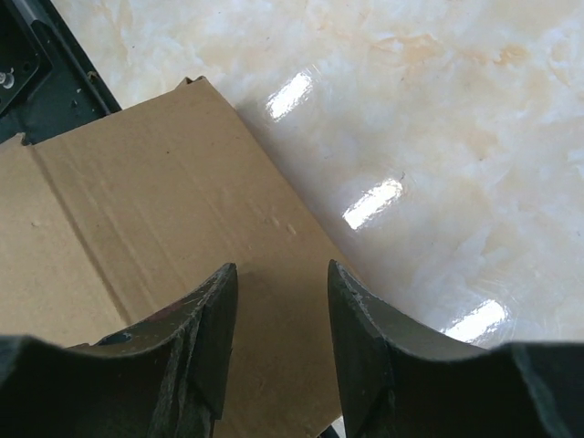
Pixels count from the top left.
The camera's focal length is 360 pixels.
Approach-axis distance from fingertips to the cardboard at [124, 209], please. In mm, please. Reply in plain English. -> Along the gripper's pointing direction, the cardboard lies ahead of the fingertips by 20 millimeters.
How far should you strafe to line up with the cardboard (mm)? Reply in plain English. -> Seen from the wrist camera, the cardboard is offset from the fingertips by 67 millimeters left.
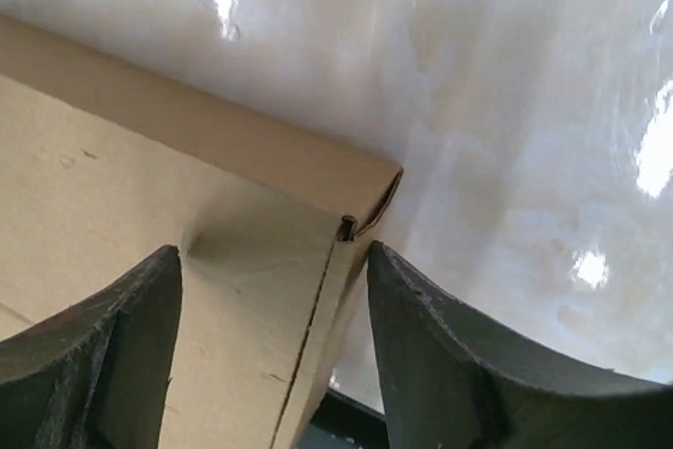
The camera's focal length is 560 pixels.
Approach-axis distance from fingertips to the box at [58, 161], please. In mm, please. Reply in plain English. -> Along the gripper's pointing direction, the box lies ahead of the fingertips by 28 millimeters.
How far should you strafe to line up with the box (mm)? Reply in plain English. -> Seen from the wrist camera, the box is offset from the fingertips by 64 millimeters left.
